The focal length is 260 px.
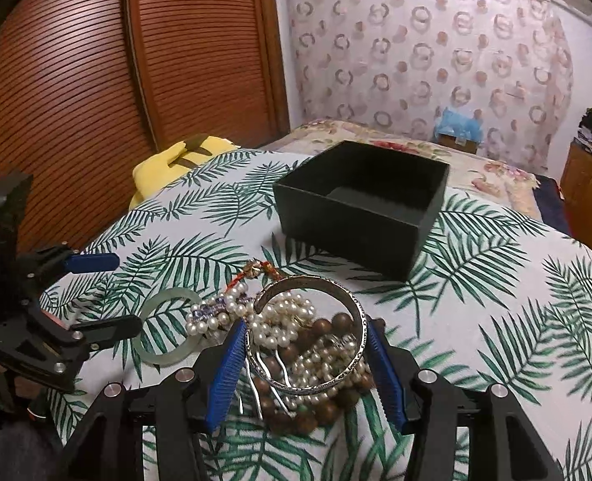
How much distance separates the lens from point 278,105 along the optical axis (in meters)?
1.394

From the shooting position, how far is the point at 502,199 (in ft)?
2.479

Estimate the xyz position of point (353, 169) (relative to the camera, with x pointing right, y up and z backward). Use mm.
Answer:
(67, 84, -291)

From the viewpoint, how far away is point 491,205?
24.8 cm

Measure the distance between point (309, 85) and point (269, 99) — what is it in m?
1.010

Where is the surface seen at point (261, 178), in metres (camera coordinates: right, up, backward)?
(-0.049, 0.089, -0.361)

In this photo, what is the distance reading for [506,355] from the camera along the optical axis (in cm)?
12.2

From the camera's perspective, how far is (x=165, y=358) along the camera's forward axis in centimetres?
16.1

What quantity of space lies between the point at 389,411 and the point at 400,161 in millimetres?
247

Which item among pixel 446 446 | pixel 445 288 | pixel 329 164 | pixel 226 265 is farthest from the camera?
pixel 329 164

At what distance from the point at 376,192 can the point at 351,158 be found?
0.049m

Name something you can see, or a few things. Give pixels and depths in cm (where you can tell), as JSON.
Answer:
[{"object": "silver cuff", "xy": [307, 340], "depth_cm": 15.2}, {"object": "green bangle", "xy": [161, 327]}]

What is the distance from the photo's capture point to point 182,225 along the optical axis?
29.5 centimetres

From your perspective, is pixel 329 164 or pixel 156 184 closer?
pixel 329 164

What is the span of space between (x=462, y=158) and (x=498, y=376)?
125.8 centimetres

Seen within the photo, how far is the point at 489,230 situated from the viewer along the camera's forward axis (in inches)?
8.67

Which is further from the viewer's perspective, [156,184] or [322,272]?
[156,184]

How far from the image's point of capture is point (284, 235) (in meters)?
0.252
